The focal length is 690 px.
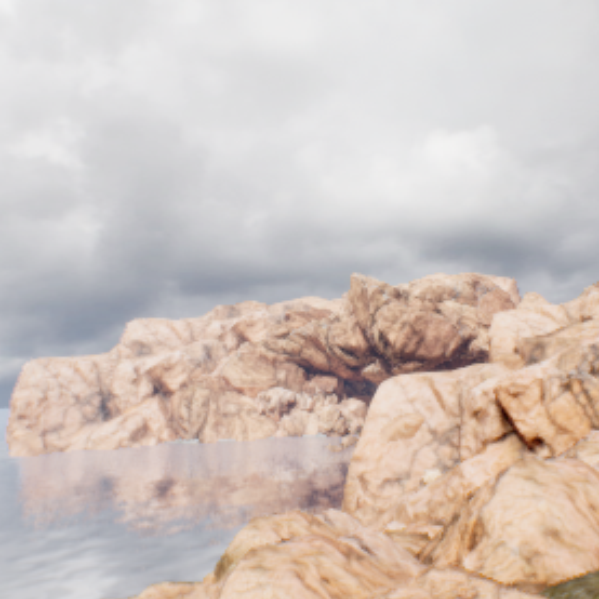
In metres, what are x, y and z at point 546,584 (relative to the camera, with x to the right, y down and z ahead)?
(11.82, 13.56, 33.58)

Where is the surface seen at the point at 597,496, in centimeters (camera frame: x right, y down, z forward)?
(1701, 1113, 3959)

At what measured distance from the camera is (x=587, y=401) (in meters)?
76.4

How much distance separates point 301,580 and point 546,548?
1249cm

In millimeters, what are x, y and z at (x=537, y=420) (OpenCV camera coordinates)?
(27288, 13759, 79182)

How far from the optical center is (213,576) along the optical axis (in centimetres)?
6355

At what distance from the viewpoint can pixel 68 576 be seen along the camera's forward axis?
8274cm

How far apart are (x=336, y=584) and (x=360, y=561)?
4.00m

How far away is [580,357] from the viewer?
78.8 metres

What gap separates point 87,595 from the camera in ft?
247

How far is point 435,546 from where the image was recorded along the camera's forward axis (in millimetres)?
45268

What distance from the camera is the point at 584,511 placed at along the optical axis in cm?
3777

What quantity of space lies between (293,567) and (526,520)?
41.3 feet

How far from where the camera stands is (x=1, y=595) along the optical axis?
7749cm

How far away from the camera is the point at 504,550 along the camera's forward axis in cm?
3566
